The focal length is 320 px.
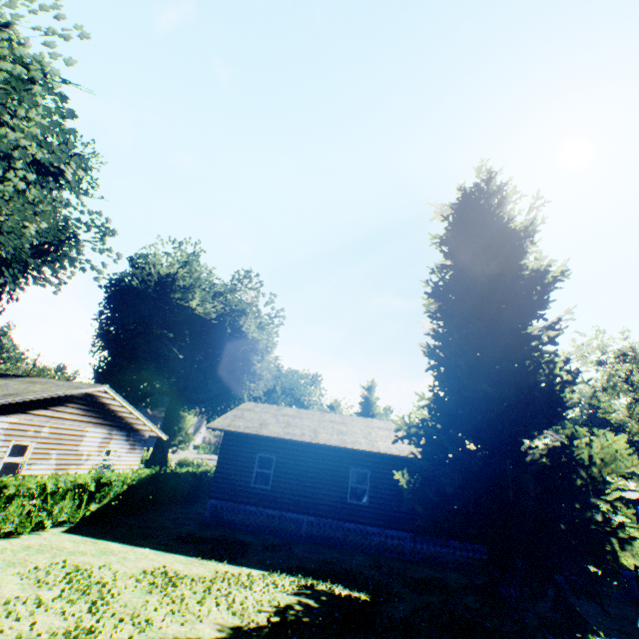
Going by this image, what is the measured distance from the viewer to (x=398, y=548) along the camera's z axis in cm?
1527

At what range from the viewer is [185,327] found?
3000cm

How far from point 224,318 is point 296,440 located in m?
19.0

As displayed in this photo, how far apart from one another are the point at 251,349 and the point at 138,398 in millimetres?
13061

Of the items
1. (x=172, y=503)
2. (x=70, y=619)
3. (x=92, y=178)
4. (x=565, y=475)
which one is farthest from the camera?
(x=172, y=503)

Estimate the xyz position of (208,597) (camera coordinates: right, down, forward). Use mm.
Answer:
(-3038, 7588, 8719)

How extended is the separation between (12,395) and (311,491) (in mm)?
14161

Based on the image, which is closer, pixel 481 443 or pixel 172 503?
pixel 481 443

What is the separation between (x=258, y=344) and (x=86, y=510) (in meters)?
20.5

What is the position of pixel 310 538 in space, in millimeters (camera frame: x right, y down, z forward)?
(-482, 11136, 16234)

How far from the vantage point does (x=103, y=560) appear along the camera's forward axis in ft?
32.9

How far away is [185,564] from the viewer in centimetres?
1068

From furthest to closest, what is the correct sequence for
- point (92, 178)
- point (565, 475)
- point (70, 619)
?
1. point (92, 178)
2. point (565, 475)
3. point (70, 619)

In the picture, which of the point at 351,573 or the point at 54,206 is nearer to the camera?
the point at 351,573

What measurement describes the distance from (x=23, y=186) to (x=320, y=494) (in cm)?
1758

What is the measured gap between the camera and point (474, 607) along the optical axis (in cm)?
1074

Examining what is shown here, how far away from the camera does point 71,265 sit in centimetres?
1980

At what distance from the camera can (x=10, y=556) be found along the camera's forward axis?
9367 mm

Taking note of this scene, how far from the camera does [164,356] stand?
31.6 meters

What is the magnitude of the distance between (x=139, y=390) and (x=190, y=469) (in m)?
18.3

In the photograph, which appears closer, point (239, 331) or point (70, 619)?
point (70, 619)

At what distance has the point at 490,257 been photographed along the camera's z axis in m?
16.1

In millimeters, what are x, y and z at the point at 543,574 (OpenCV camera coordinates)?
(6911, 7866, 9852)
